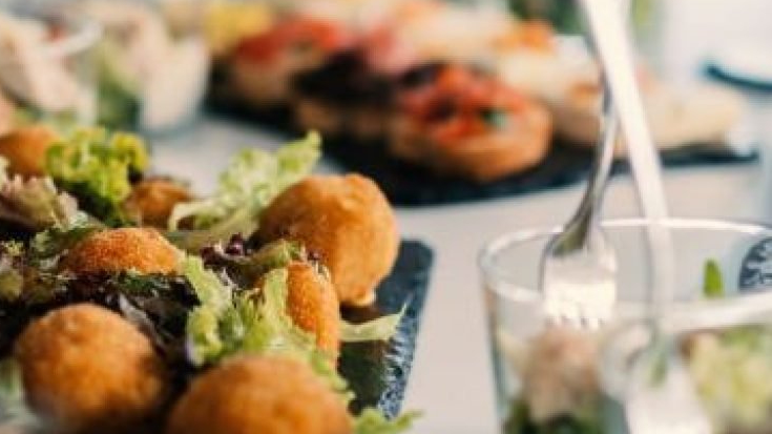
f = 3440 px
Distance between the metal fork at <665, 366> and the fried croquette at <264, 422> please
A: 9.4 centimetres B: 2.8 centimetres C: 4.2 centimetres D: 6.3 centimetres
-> A
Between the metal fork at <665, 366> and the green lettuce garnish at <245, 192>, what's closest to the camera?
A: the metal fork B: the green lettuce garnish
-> A
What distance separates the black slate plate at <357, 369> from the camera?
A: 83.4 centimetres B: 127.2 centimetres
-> A
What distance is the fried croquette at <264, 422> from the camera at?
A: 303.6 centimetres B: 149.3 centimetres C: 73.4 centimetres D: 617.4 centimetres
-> C
